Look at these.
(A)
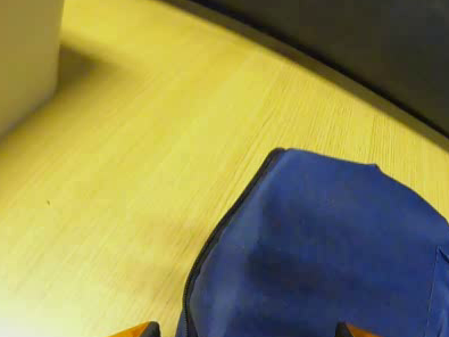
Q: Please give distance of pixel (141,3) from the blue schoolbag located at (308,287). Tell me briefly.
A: ~15.6 in
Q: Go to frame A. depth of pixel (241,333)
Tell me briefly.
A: Depth: 7.1 in.
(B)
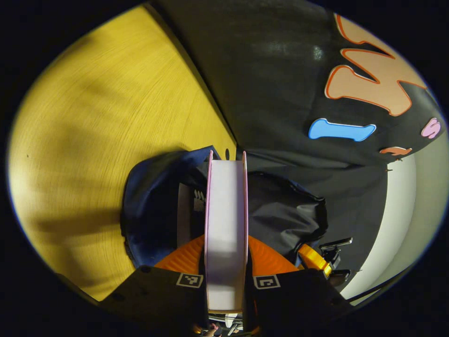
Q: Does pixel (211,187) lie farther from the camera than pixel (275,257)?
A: yes
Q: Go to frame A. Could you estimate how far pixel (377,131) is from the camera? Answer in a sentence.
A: I'd estimate 15.8 in.
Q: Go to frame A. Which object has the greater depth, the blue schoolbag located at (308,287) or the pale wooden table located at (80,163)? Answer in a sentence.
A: The pale wooden table sits farther back.
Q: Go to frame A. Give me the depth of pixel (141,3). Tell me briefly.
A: Depth: 15.7 in.
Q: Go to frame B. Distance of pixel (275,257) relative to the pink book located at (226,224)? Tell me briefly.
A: Roughly 1.9 in.
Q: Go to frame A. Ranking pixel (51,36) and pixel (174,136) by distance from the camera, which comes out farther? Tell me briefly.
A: Pixel (174,136).
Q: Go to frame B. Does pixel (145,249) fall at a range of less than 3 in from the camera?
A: no
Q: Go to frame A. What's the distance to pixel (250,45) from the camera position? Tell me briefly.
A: 16.3 in from the camera.
